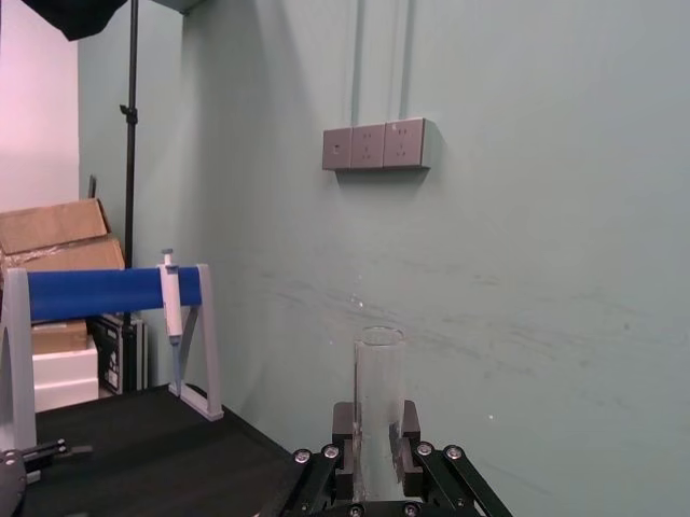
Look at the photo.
Distance of the blue pipette stand at pixel column 108, row 292 from the lens? Answer in a sentence. The distance from the camera to the blue pipette stand at pixel column 108, row 292 is 655 millimeters.
Need to know the nearer one: the point at column 260, row 86 or the point at column 32, row 489. Answer in a sentence. Of the point at column 260, row 86 and the point at column 32, row 489, nearest the camera position is the point at column 32, row 489.
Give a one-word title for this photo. Laboratory
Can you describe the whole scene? A black gripper holds a clear, upright cylinder in front of a pale green wall with a row of outlet plates. To the left, a pipette hangs on a rack on a black surface, with cardboard boxes and a black pole behind it.
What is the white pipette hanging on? The white pipette is hanging on the rack with the blue crossbar.
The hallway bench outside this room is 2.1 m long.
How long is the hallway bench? The hallway bench is 2.1 m long.
